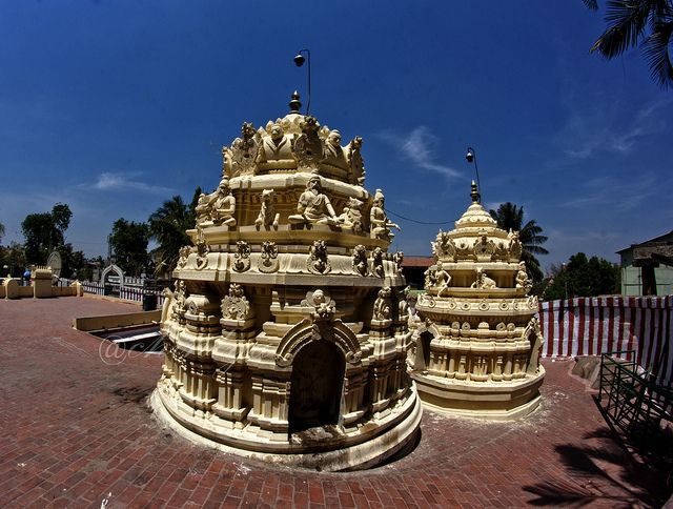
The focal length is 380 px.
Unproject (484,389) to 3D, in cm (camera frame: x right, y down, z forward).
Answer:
(568, 520, 1470)

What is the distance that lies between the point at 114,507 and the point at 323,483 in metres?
3.29

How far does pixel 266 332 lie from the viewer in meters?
8.01

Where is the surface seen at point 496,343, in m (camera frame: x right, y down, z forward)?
(6.33, 3.51, 15.09)

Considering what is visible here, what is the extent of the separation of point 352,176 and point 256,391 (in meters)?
6.00

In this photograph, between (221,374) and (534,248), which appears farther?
(534,248)

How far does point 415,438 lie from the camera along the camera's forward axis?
10727mm

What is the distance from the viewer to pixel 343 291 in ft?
27.8

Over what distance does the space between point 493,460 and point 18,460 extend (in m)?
10.5

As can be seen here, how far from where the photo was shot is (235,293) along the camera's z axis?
827cm

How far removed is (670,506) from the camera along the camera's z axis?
582 cm

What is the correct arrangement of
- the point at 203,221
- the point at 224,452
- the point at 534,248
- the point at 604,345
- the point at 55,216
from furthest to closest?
the point at 55,216 > the point at 534,248 > the point at 604,345 > the point at 203,221 > the point at 224,452

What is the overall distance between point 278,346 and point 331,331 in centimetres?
111

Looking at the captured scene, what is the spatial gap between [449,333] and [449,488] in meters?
8.54

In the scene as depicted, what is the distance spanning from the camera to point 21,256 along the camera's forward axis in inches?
2525

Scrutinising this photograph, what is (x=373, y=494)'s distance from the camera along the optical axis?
670 cm

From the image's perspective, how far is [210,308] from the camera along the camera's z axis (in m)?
8.73

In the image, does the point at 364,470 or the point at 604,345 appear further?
the point at 604,345

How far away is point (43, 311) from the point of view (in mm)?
23750

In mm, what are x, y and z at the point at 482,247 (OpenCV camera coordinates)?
(6058, -284, 15898)

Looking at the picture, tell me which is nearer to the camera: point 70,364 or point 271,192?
point 271,192

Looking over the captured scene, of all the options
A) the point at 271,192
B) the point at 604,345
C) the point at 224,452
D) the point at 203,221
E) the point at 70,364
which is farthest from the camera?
the point at 604,345

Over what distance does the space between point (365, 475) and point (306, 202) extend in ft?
18.7
